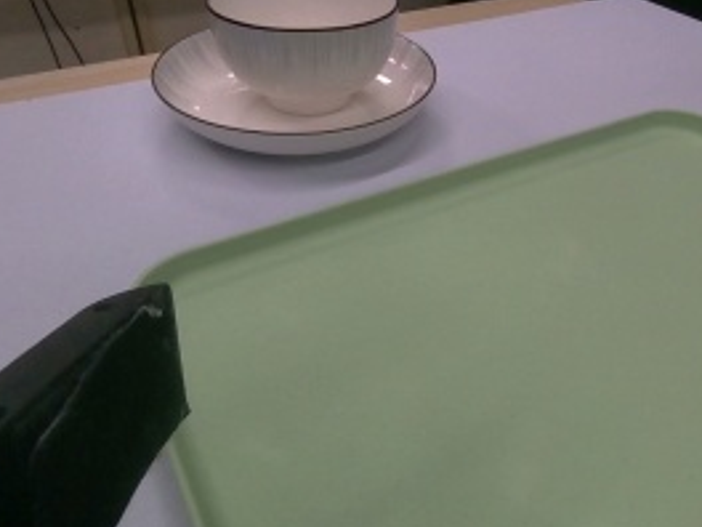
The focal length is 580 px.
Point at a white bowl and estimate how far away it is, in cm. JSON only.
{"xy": [301, 6], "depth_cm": 39.3}
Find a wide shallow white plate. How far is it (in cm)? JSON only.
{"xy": [219, 107], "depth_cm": 38.0}
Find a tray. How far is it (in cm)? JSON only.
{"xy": [458, 427], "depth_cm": 21.2}
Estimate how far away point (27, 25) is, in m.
1.252
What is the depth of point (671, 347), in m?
0.247
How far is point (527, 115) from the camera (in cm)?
40.5
